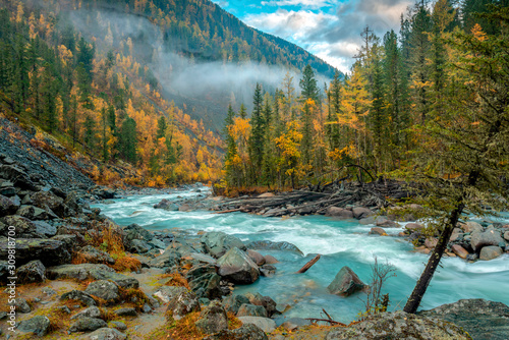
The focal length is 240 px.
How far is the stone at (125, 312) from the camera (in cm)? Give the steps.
Opposite edges: (114, 311), (136, 311)
Real span ≈ 37.1 cm
Apparent span = 136 - 114 = 22 px
Distance = focal length × real span / apparent span = 240 × 37.1 / 22 = 404.7 cm
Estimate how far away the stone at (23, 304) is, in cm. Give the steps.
Opposite edges: (14, 305), (29, 305)
Real span ≈ 21.9 cm
Apparent span = 29 - 14 = 15 px
Distance = focal length × real span / apparent span = 240 × 21.9 / 15 = 350.4 cm
